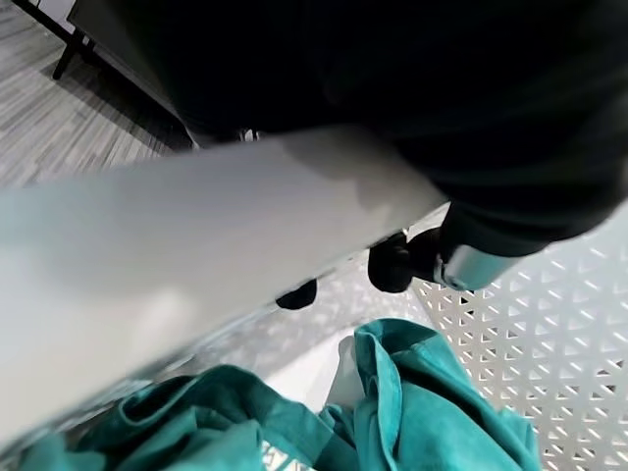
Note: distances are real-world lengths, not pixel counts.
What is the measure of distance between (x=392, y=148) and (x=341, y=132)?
13 mm

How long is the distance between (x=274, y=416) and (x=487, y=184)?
0.356 feet

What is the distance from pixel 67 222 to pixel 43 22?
4.825 feet

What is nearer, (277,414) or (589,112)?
(589,112)

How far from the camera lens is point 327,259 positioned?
60 mm

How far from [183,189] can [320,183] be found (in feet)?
0.081

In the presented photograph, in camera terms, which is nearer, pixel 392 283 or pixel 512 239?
pixel 512 239

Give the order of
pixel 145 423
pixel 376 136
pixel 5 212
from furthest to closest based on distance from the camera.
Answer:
pixel 145 423 > pixel 376 136 > pixel 5 212

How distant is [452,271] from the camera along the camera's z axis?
99mm

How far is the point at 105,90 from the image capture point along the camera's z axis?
1.044 metres

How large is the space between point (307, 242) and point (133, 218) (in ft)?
0.096

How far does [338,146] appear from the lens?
0.200 feet

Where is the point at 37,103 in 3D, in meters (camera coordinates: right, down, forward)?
(-0.751, -0.397, 0.808)

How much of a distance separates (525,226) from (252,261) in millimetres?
58

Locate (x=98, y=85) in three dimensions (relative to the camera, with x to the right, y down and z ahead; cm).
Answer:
(-74.4, -56.0, 102.8)

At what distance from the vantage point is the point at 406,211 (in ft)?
0.230

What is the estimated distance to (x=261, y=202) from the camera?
56 millimetres

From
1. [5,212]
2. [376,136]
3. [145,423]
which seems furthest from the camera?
[145,423]

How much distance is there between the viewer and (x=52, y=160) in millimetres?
753

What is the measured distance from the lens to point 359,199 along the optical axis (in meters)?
0.064

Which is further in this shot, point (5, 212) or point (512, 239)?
point (512, 239)

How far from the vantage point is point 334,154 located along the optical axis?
61 millimetres

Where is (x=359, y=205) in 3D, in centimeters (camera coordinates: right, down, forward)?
(0.8, -1.0, 6.4)
